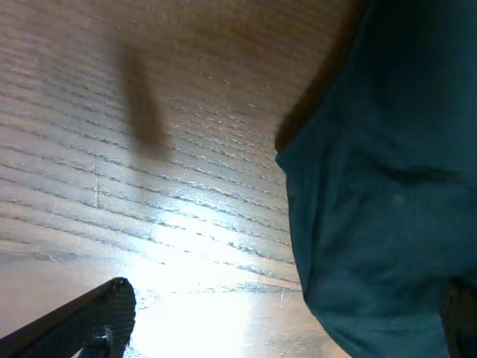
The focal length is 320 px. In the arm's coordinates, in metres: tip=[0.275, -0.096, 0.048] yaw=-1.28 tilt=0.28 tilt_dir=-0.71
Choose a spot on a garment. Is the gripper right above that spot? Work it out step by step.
Garment: pixel (436, 160)
Spot straight below the gripper: (249, 212)
Gap right in the picture ≈ 0.095 m
Gap up in the picture ≈ 0.022 m
Picture right, in the arm's axes = (cos(yaw), sin(yaw)) = (cos(-1.28), sin(-1.28)) = (0.287, -0.958)
Picture up, in the arm's axes = (-sin(yaw), cos(yaw)) = (0.958, 0.287)
Move = gap right · picture right + gap up · picture up = 0.095 · (0.287, -0.958) + 0.022 · (0.958, 0.287) = (0.048, -0.085) m
Target = tip + move = (0.275, -0.096) + (0.048, -0.085) = (0.323, -0.181) m
Length of the move = √(0.048² + (-0.085)²) = 0.098 m
Lined up (within 0.02 m)? 0.098 ≥ 0.02, so no
